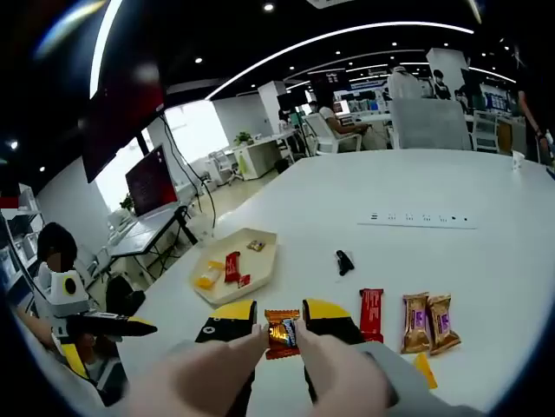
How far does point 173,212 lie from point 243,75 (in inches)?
204.59

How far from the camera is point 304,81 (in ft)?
18.199

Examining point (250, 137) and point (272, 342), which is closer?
point (272, 342)

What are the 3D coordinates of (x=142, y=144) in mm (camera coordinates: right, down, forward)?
(-577, -292, 564)

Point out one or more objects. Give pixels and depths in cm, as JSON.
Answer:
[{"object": "cream hexagonal tray", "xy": [258, 261], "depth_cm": 37.1}, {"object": "red bar", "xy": [370, 314], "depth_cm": 19.0}, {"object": "small orange-brown wrapped candy", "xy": [282, 334], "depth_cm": 9.3}]

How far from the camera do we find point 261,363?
18.5 centimetres

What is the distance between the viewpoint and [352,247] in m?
0.326

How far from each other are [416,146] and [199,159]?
5.040 metres

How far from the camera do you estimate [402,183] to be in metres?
0.453

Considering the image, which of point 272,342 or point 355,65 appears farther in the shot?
point 355,65

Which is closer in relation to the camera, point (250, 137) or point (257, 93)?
point (250, 137)

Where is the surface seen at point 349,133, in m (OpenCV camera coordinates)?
(0.745, -0.873, 1.733)

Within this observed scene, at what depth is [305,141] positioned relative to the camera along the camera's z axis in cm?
373.8

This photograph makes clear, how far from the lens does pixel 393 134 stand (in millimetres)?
1430

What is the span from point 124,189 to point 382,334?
4.477m

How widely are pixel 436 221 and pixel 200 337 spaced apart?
42.9cm

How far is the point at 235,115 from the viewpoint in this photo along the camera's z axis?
5.243m

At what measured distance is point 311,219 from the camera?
456mm
